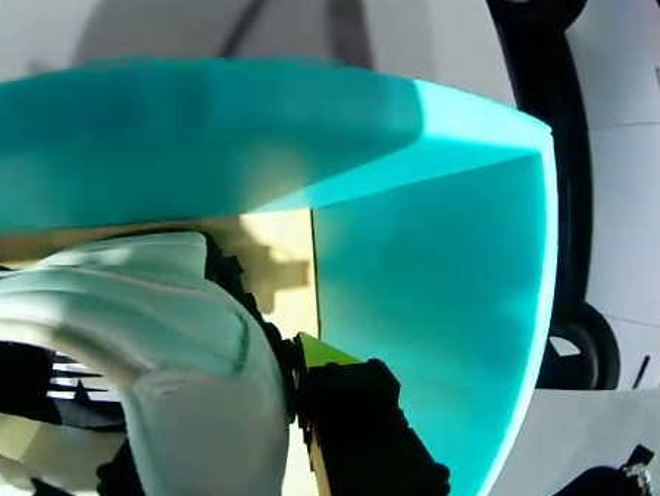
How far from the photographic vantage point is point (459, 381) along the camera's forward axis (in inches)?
3.57

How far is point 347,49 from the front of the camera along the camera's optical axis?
0.18 metres

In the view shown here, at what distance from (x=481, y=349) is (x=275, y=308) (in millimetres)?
122

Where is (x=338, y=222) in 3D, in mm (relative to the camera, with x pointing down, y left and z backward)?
(-12, -4, -150)

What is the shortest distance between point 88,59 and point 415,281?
19.9 cm

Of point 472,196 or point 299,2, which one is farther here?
point 299,2

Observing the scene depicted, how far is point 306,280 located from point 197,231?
0.07 metres

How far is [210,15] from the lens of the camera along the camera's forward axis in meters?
0.14

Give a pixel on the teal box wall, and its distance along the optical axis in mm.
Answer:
[443,252], 94 mm

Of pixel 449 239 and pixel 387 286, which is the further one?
pixel 387 286

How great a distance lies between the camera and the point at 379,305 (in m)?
0.13

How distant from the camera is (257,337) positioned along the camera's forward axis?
9.0 cm

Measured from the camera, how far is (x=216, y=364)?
71 mm

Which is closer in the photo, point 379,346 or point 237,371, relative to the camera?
point 237,371

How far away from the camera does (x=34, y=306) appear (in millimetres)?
59

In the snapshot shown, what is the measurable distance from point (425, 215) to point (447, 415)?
0.07m

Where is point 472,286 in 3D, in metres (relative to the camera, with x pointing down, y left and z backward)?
(0.012, -0.042, -0.085)

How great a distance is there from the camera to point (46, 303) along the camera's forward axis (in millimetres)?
61

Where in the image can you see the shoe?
(121, 327)
